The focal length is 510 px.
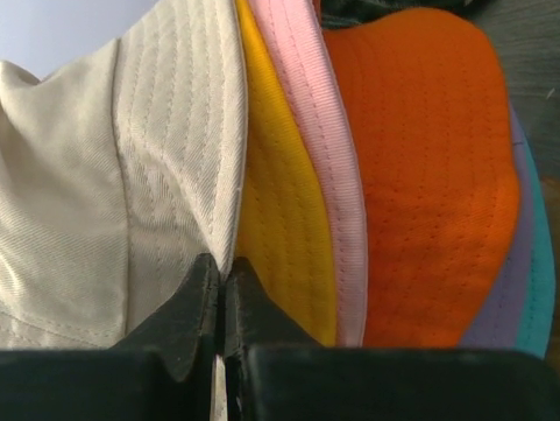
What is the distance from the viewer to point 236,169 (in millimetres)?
130

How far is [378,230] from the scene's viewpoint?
0.498 ft

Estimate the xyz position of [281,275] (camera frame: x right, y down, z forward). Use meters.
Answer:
(0.000, 0.018, 0.139)

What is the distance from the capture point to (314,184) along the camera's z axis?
13.6 centimetres

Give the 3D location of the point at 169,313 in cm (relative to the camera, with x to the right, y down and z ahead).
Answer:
(-2.1, 2.0, 9.6)

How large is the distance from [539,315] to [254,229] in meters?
0.111

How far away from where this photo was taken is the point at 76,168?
0.506 ft

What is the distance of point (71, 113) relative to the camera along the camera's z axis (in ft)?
0.529

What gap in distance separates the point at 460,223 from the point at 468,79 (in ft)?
0.154

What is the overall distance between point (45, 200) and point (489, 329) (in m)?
0.149

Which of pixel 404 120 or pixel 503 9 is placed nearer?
pixel 404 120

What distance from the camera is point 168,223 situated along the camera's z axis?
14.5cm

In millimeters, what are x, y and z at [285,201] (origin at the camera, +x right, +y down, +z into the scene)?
(1, -3, 138)

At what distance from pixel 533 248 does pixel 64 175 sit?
15.8 centimetres

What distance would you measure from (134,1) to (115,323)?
0.736m

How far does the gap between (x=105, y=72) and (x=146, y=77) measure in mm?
18

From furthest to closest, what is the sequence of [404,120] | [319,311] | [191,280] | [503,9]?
[503,9] > [404,120] > [319,311] > [191,280]

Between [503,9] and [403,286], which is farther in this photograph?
[503,9]

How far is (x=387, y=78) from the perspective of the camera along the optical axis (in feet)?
0.536

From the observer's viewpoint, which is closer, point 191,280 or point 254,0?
point 191,280

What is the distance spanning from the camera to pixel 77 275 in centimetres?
14.4

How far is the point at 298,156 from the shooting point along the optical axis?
136mm

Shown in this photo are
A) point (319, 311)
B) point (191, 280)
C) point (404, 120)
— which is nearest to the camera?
point (191, 280)
